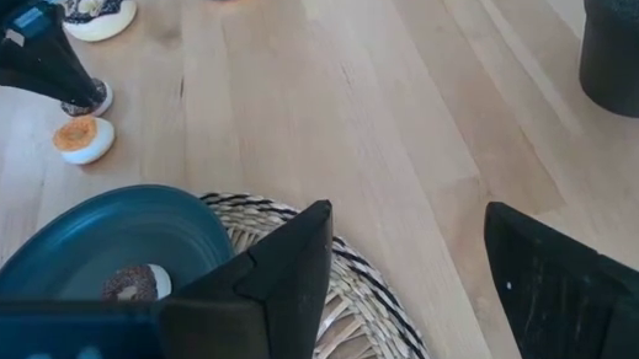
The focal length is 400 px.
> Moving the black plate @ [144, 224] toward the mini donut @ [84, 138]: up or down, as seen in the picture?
up
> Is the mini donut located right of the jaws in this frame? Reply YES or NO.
NO
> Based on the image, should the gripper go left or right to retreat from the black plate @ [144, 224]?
right
